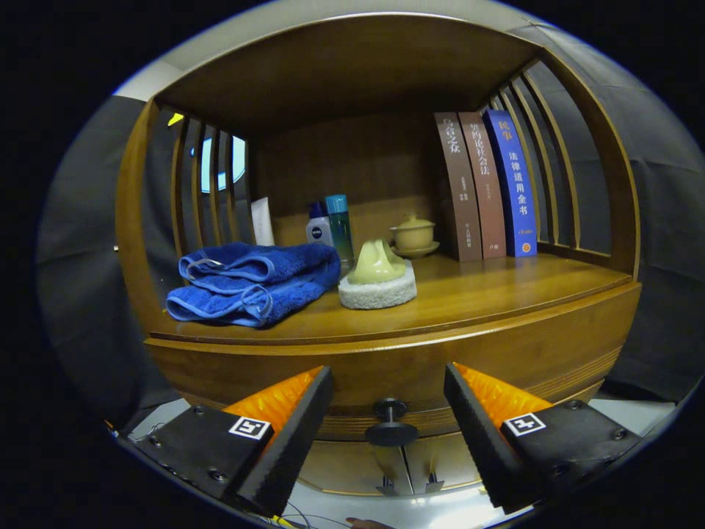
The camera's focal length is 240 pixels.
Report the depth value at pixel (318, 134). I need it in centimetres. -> 44.9 centimetres.
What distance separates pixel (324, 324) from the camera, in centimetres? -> 17.8 centimetres.
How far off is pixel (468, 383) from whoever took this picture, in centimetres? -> 9.8 centimetres.
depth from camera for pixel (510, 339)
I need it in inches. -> 4.8 inches.
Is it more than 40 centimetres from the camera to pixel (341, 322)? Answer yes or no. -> No.
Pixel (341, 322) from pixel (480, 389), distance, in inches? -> 4.5 inches.
